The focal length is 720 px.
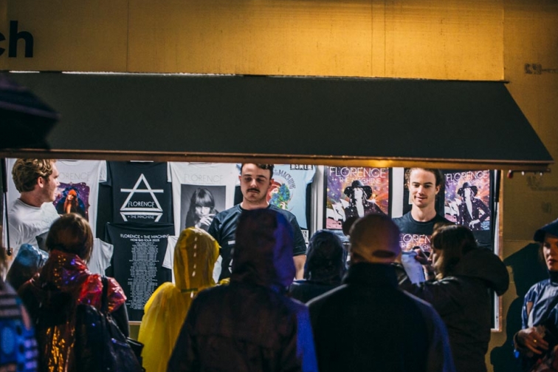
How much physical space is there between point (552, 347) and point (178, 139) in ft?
10.8

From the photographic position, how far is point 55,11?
6641mm

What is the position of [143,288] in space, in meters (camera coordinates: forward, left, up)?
(6.83, 1.29, -0.97)

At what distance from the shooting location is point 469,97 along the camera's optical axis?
6.38 meters

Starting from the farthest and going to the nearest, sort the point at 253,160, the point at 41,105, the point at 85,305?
1. the point at 253,160
2. the point at 85,305
3. the point at 41,105

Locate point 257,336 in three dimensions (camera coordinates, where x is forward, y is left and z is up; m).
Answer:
(3.48, 0.11, -0.72)

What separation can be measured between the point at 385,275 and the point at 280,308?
63 cm

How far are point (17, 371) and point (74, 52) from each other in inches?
186

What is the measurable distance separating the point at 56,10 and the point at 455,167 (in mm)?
3855

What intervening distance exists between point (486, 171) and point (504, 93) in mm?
766

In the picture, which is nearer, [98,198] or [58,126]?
[58,126]

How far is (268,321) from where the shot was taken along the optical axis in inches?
137

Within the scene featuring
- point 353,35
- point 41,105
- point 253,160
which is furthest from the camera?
point 353,35

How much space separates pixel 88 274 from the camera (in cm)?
473

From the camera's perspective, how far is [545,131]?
6916 millimetres

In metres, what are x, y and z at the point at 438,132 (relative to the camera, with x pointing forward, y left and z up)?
(5.90, -1.30, 0.44)

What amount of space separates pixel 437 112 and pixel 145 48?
271 centimetres

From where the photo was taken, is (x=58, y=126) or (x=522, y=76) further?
(x=522, y=76)

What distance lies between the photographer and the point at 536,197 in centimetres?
692

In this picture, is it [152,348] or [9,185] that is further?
[9,185]

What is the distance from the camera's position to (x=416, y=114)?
608 centimetres

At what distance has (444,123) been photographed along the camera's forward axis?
6.00m

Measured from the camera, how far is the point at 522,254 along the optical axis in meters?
6.87
